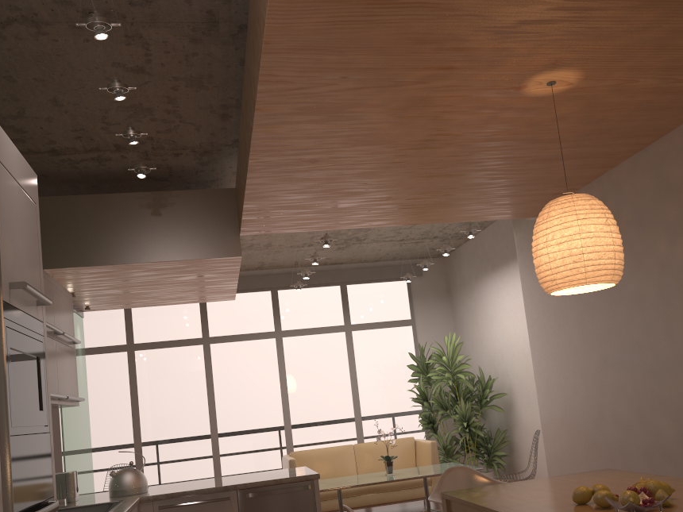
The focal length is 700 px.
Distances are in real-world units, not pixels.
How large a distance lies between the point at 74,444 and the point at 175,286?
1.70 metres

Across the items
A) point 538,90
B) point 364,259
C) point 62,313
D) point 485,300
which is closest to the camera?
point 538,90

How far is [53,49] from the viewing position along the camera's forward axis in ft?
12.8

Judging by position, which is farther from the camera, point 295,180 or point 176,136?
point 176,136

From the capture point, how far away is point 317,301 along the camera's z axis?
10214 millimetres

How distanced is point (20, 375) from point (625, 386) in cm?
420

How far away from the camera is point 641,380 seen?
15.6ft

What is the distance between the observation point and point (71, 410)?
20.9 feet

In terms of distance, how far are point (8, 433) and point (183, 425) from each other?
26.7ft

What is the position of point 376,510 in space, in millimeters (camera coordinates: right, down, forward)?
(434, 3151, 8428)

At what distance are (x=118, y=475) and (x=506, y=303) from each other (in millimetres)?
5360

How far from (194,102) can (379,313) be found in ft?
20.1

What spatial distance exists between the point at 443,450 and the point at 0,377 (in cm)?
802

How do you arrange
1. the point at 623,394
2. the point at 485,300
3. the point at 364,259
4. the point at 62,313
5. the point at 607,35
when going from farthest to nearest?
the point at 364,259, the point at 485,300, the point at 623,394, the point at 62,313, the point at 607,35

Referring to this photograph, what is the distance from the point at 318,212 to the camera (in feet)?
17.4

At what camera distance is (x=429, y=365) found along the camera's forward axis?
9839 millimetres

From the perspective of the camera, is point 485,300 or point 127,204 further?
point 485,300

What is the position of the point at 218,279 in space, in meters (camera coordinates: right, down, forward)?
(-1.14, 0.22, 6.53)

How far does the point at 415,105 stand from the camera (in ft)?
11.8

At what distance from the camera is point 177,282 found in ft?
21.1

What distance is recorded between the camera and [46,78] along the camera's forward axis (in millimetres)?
4196

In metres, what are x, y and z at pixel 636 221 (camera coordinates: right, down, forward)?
(2.00, -0.24, 4.76)

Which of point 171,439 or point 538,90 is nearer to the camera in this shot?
point 538,90
